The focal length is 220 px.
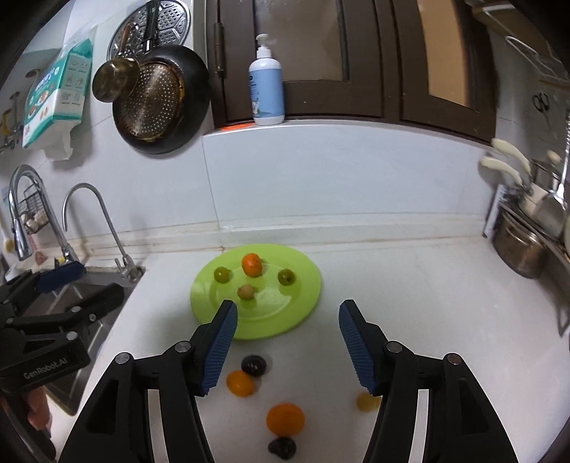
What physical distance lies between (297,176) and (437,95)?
0.409 meters

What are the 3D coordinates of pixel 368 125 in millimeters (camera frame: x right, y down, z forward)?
(154, -229, 357)

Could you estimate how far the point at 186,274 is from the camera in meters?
0.411

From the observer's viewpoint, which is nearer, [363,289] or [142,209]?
[363,289]

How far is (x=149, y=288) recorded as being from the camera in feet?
1.243

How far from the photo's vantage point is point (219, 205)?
0.438m

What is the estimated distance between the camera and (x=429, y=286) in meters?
0.340

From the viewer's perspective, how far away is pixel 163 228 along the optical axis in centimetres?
46.7

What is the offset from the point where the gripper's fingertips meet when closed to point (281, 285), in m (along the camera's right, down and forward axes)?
(-0.013, 0.033, 0.238)

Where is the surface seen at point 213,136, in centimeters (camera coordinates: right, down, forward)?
(-13.9, -20.0, 35.5)

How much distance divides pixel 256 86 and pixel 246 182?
0.187 meters

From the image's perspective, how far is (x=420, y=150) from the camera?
362mm

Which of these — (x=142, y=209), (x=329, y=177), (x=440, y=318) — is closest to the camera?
(x=440, y=318)

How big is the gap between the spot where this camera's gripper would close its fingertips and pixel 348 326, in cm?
4.2

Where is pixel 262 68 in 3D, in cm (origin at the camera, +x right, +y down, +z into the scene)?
(-4.5, -30.4, 28.9)

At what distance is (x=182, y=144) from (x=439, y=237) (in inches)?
24.12

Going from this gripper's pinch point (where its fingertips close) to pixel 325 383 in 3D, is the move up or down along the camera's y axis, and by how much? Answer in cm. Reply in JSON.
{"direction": "down", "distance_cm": 13.2}

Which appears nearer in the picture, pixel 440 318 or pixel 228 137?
pixel 440 318

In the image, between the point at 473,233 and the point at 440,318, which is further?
the point at 473,233

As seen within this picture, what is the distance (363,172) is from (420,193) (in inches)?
5.94

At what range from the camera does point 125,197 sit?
41.5 cm

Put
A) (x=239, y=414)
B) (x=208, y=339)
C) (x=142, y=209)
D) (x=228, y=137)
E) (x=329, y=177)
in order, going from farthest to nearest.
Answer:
(x=142, y=209) → (x=329, y=177) → (x=228, y=137) → (x=239, y=414) → (x=208, y=339)

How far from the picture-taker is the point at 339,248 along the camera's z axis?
17.89 inches

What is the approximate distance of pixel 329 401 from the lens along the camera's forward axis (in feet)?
0.674

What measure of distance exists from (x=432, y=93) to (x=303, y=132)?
346mm

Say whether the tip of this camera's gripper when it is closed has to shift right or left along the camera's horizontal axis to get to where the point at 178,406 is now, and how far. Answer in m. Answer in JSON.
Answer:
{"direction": "left", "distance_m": 0.033}

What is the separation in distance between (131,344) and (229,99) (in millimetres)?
495
